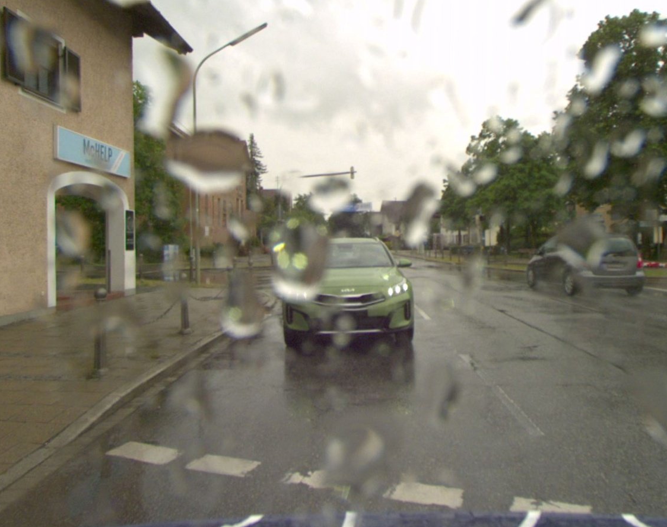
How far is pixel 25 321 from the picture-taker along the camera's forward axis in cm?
942

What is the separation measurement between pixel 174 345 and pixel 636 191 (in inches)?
1118

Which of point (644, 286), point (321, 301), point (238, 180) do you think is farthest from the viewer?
point (238, 180)

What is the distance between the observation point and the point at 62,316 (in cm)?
1049

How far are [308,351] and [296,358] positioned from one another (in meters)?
0.57

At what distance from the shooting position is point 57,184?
10.3m

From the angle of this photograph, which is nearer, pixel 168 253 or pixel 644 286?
pixel 644 286

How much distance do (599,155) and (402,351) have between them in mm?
23139

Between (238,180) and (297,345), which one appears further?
(238,180)

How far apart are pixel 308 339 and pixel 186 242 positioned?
35662 millimetres

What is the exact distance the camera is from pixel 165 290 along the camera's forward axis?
16.3 m

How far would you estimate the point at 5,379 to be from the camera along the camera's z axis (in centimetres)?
627

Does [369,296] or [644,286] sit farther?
[644,286]

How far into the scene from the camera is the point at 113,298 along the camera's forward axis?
42.7 feet

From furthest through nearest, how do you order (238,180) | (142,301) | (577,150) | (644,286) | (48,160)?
(238,180) > (577,150) > (142,301) > (644,286) > (48,160)

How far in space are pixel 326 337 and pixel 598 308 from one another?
7.56m

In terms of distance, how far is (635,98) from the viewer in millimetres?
26453

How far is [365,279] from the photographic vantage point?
6.89 m

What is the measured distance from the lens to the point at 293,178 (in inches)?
1508

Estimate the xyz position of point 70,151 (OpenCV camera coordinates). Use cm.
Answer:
(-503, -218, 1056)

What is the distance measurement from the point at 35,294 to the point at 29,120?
303 cm

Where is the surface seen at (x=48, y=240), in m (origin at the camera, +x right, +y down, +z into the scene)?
(-5.15, -0.44, 10.06)

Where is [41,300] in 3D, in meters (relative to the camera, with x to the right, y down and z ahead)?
(-5.15, 0.64, 9.84)
